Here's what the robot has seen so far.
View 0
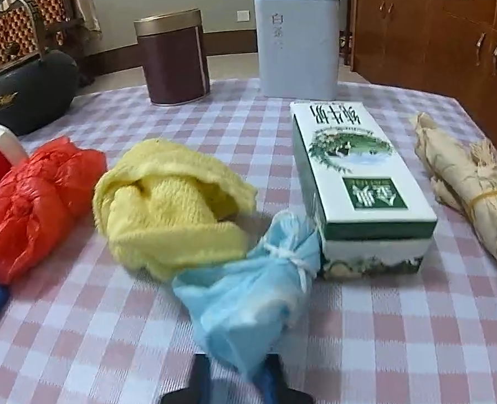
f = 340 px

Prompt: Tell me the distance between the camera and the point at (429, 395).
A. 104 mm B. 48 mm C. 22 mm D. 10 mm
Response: A

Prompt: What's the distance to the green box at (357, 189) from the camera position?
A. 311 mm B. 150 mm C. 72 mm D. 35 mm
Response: B

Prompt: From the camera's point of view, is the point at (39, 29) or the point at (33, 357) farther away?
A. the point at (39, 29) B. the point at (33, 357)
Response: A

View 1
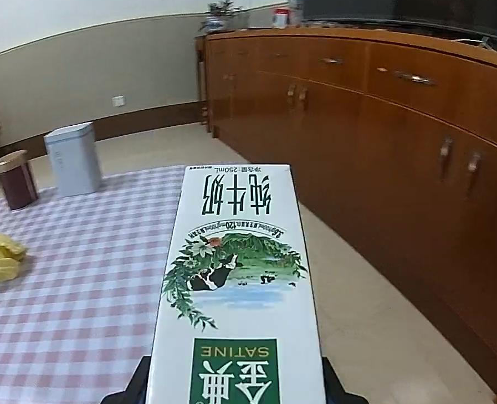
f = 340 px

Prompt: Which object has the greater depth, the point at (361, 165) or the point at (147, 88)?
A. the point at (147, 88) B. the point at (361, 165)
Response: A

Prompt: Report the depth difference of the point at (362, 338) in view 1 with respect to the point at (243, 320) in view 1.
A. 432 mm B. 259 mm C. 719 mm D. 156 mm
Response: C

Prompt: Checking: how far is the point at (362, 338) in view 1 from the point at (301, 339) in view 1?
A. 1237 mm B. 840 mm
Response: B

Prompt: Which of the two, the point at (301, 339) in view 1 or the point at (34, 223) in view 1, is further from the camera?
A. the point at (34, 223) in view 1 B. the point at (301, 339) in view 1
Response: A

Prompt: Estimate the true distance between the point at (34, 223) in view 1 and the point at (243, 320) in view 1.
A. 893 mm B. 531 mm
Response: B

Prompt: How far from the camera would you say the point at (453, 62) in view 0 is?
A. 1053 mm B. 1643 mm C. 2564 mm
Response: A

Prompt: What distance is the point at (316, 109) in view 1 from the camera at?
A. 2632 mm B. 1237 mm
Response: B

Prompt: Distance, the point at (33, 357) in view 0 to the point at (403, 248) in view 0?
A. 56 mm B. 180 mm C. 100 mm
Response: B

